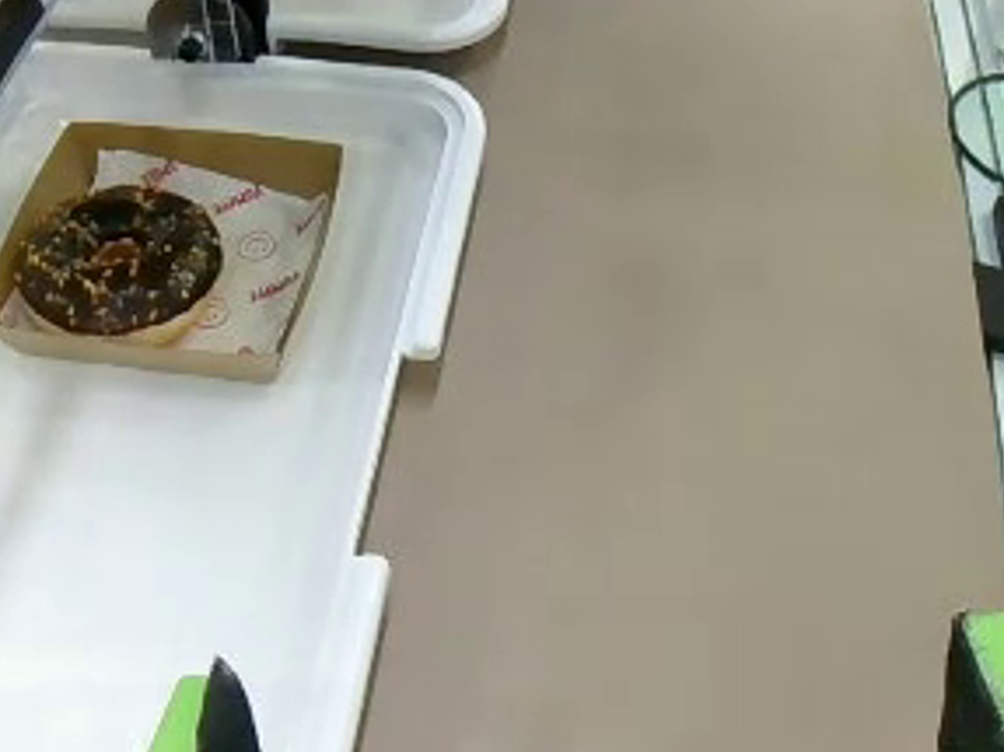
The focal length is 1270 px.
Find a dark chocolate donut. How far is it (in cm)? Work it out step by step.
Location: (120, 260)
Opposite edges: (23, 294), (216, 229)
Size in the image = sqrt((216 - 23)^2 + (294 - 229)^2) = 204 px
True size: about 9.2 cm
Distance = focal length * true size / size in the image = 1270 * 9.2 / 204 = 57.3 cm
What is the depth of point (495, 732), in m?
0.45
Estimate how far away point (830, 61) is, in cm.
70.2
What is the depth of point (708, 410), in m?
0.54
